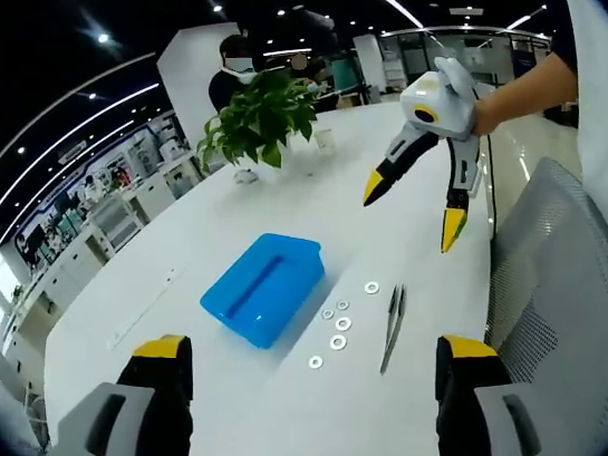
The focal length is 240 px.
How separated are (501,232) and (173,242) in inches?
31.88

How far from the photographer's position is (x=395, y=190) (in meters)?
0.49

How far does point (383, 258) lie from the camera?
34.4 centimetres

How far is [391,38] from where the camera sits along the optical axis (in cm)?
427.6

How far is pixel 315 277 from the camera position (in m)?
0.34

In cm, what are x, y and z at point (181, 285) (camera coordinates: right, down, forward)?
(-26.9, 12.4, 45.3)

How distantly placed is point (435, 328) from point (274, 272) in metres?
0.27

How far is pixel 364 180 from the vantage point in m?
0.57

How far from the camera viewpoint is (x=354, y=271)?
34.3 centimetres

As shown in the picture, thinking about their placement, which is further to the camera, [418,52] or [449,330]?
[418,52]

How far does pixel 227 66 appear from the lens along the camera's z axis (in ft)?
3.96

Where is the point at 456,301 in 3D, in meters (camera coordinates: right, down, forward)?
(0.190, 0.091, 0.238)

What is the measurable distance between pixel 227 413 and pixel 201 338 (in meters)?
0.14

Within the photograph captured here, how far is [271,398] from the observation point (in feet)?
0.71

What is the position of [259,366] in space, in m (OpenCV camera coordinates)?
(-0.058, 0.175, 0.258)

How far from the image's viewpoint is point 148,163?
277.0 cm

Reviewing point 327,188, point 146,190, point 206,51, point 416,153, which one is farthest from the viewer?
point 206,51

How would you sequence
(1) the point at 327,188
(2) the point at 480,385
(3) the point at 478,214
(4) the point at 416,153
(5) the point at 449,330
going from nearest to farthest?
(2) the point at 480,385 < (5) the point at 449,330 < (4) the point at 416,153 < (3) the point at 478,214 < (1) the point at 327,188

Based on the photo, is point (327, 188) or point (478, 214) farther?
point (327, 188)

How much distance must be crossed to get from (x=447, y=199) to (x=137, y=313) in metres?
0.62

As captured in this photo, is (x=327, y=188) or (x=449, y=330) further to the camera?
(x=327, y=188)

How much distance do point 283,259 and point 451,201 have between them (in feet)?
0.95

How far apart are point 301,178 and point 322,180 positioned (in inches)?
3.17
